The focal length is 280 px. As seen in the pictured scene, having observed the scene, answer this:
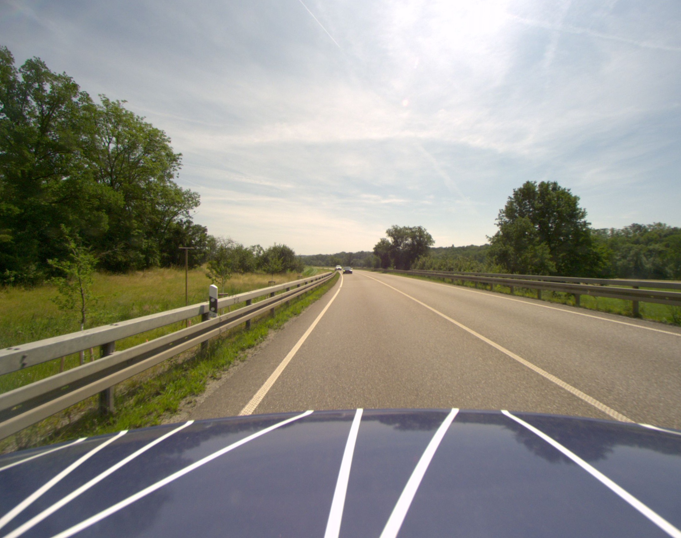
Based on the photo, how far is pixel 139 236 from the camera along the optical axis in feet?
128

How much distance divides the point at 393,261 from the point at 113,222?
48.2 m

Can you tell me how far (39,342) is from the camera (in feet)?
49.0

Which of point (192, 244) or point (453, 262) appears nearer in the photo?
point (453, 262)

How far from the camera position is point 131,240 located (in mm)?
38295

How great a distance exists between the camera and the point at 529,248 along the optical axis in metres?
32.9

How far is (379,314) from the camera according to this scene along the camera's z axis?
933 centimetres

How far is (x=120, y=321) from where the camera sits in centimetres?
1927

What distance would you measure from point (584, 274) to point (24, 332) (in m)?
56.8

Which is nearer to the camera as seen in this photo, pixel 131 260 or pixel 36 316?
pixel 36 316

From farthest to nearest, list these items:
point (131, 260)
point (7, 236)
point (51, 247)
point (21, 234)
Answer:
point (131, 260)
point (51, 247)
point (21, 234)
point (7, 236)

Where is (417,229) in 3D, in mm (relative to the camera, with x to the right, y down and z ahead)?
(14866, -7452, 52786)

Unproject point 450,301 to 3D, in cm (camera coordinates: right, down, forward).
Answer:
(481, 140, 1186)

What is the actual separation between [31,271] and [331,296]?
2673cm

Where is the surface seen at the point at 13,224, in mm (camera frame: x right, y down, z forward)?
(-28563, -3887, 27113)

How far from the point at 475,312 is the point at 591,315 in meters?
3.24

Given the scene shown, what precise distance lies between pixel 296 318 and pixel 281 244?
184ft

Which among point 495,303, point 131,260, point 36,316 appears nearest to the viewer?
point 495,303

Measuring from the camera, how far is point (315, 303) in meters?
13.1

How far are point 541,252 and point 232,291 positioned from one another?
3670 centimetres

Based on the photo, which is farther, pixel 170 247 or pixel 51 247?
pixel 170 247

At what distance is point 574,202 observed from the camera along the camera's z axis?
142 ft

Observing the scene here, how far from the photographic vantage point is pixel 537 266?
31339 mm
